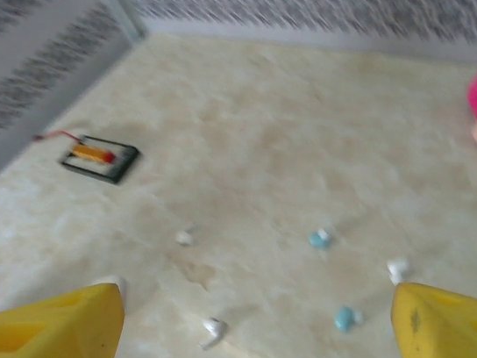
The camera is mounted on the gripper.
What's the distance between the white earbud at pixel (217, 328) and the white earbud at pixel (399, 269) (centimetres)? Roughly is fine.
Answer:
approximately 19 cm
